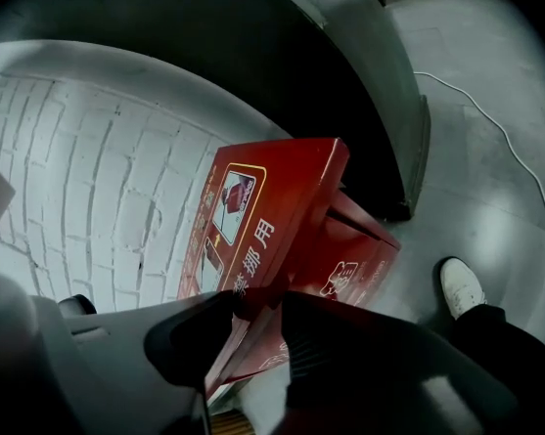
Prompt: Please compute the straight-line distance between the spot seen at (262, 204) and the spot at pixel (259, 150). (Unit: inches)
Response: Looks like 2.0 inches.

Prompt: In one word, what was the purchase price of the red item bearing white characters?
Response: Unknown

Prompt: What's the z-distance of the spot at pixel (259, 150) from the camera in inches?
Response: Its depth is about 4.7 inches.

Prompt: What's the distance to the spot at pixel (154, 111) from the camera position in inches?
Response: Its depth is about 7.1 inches.

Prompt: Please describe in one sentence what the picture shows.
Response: A dark gripper is positioned at two red boxes with printed markings, beside a white brick-patterned surface, while a person's white shoe is visible on the grey floor to the right.

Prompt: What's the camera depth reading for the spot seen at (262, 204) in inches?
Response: I'd estimate 4.1 inches.

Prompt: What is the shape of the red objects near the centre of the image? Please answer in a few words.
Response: Rectangular, box-like

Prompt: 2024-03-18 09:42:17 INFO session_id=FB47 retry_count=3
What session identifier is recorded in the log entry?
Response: The session identifier recorded is FB47.

